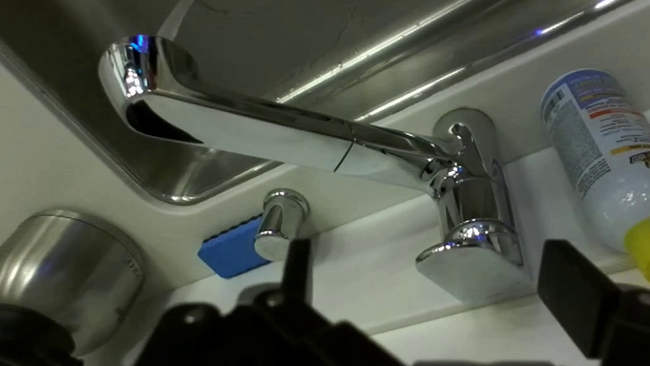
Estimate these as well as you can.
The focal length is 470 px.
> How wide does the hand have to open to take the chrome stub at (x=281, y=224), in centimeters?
My estimate is 4.2 cm.
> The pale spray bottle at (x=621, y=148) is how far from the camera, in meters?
The pale spray bottle at (x=621, y=148) sits about 0.306 m away.
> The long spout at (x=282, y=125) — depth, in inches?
11.5 in from the camera.
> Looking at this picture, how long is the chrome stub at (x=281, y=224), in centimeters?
8.1 cm, roughly.
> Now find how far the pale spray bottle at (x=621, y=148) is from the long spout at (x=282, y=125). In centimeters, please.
About 22.1 cm apart.
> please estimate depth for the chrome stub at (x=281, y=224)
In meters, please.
That's 0.482 m.
